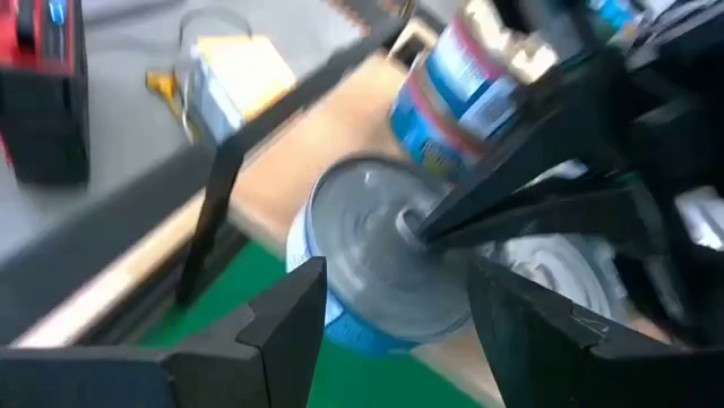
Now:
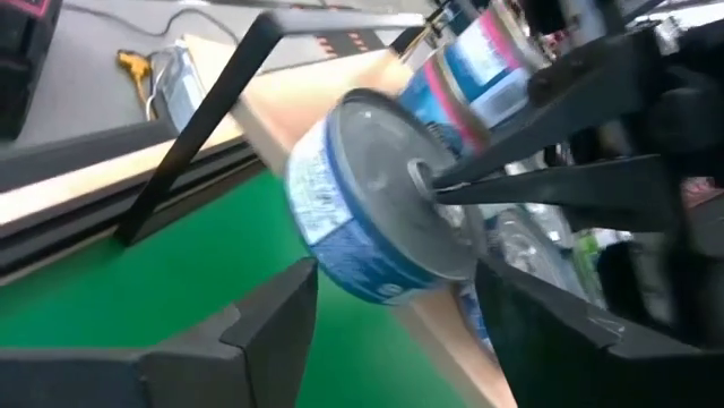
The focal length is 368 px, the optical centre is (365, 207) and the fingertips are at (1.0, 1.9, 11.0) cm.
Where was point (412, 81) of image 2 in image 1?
[400, 98]
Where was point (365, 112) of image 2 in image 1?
[343, 183]
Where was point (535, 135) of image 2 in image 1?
[509, 174]
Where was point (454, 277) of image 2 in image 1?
[451, 322]
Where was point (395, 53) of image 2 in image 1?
[385, 54]
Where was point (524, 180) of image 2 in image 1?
[508, 219]
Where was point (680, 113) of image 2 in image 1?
[655, 137]
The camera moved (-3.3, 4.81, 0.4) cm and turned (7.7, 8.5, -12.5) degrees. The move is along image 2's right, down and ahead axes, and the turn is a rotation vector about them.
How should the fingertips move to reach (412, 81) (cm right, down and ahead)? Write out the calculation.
In image 1: (400, 98)
Lens distortion: small
Corrected for the turn = (400, 98) rotated by (-7.7, -8.5, 12.5) degrees = (362, 154)
Disparity in y = 154 - 81 = 73 px
Pixels from centre = 154 - 207 = -53 px
Depth = (focal length · move down - pixels from centre · move ahead) / disparity = (368 · 4.81 - (-53) · 0.4) / 73 = (1770.08 - (-21.2)) / 73 = 1791.28 / 73 = 24.5 cm
Right of the camera = (x - centre x) · depth / focal length = (412 - 365) · 24.5 / 368 = 3.1 cm
Down from the camera = (y - centre y) · depth / focal length = (81 - 207) · 24.5 / 368 = -8.4 cm
From the fingertips = (right, down, depth) - fingertips = (3.1, -8.4, 24.5) - (1.0, 1.9, 11.0) = (2.1, -10.3, 13.5) cm
Would closing now pinch that exact spot? no
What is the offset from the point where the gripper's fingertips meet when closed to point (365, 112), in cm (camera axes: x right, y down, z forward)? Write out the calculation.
In image 1: (343, 183)
Lens distortion: small
Corrected for the turn = (343, 183) rotated by (-7.7, -8.5, 12.5) degrees = (288, 222)
Disparity in y = 222 - 112 = 110 px
Pixels from centre = 222 - 207 = 15 px
Depth = (focal length · move down - pixels from centre · move ahead) / disparity = (368 · 4.81 - 15 · 0.4) / 110 = (1770.08 - 6) / 110 = 1764.08 / 110 = 16.0 cm
Right of the camera = (x - centre x) · depth / focal length = (365 - 365) · 16.0 / 368 = 0.0 cm
Down from the camera = (y - centre y) · depth / focal length = (112 - 207) · 16.0 / 368 = -4.1 cm
From the fingertips = (right, down, depth) - fingertips = (0.0, -4.1, 16.0) - (1.0, 1.9, 11.0) = (-1.0, -6.0, 5.0) cm
Would closing now pinch that exact spot? no
